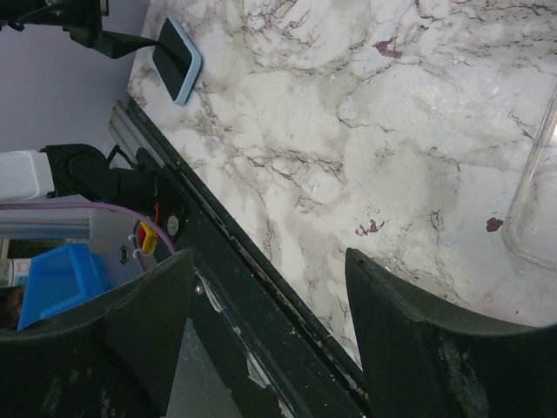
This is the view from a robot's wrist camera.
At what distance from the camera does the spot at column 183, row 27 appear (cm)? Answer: 49.3cm.
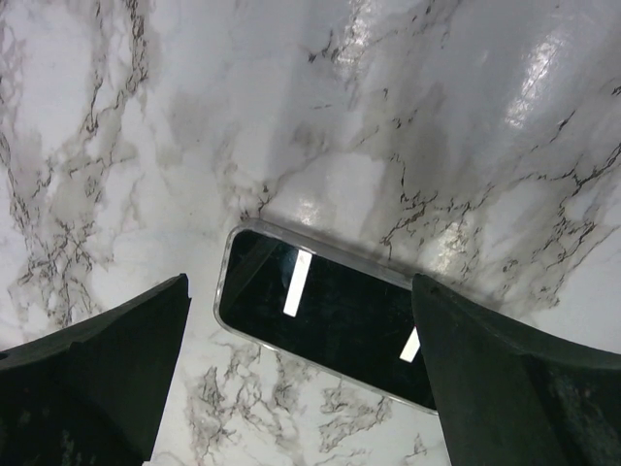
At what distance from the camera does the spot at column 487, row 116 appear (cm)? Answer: 15.7cm.
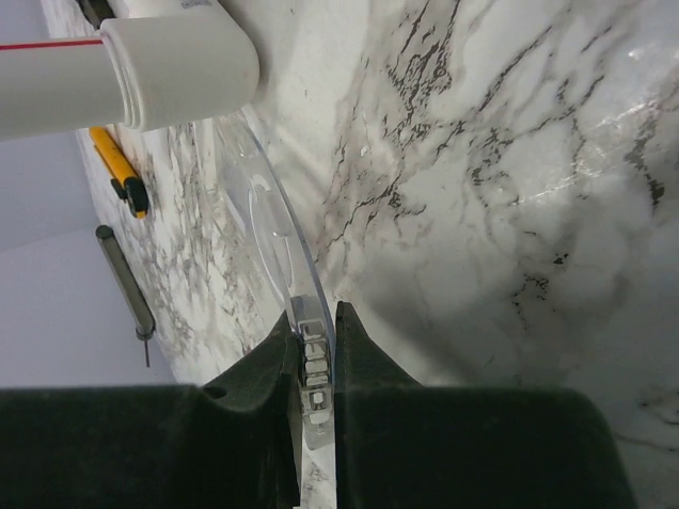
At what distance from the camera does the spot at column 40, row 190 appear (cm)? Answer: 75.0cm.
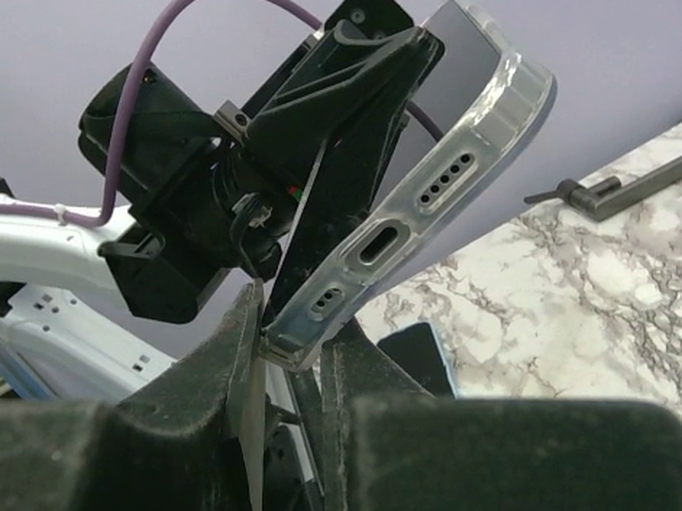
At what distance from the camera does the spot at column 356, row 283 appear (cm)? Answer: 10.1cm.
